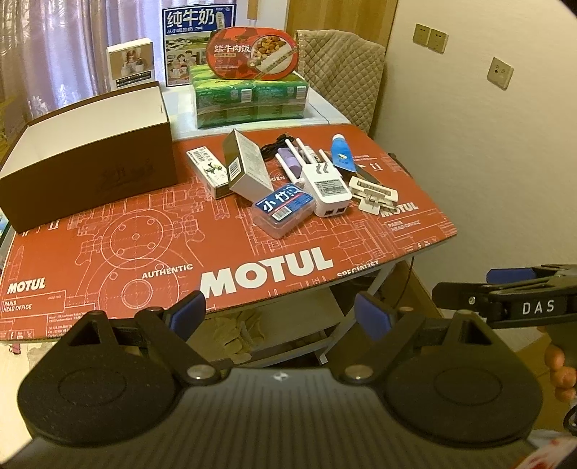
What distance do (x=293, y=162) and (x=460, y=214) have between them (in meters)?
0.816

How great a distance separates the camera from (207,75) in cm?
57.3

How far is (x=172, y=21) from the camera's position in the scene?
583 millimetres

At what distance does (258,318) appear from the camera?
2.246 ft

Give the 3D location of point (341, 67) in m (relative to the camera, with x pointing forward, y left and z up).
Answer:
(0.918, -0.243, 0.646)

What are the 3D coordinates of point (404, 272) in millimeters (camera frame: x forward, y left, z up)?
(1251, -624, -221)

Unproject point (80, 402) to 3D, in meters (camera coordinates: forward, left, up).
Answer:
(0.039, 0.046, -0.039)

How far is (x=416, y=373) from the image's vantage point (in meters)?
0.054

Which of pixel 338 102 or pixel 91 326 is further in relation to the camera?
pixel 338 102

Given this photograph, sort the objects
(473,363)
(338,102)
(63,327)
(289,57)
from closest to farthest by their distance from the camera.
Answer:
1. (473,363)
2. (63,327)
3. (289,57)
4. (338,102)

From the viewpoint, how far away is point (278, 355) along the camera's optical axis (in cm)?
73.3

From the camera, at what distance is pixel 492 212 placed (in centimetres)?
74.9

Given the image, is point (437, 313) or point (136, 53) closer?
point (136, 53)

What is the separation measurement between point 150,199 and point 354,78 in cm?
95.8

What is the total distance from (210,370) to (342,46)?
112.2cm

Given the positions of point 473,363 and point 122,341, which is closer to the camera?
point 473,363

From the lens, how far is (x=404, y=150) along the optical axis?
1088mm

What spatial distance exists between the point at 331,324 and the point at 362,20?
3.790 feet

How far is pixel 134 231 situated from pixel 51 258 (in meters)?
0.153

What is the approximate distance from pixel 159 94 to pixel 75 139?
25.4cm

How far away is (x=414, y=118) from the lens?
3.212 ft

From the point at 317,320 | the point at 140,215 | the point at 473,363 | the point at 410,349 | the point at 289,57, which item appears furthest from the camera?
the point at 317,320

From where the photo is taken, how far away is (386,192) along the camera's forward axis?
17.15 inches
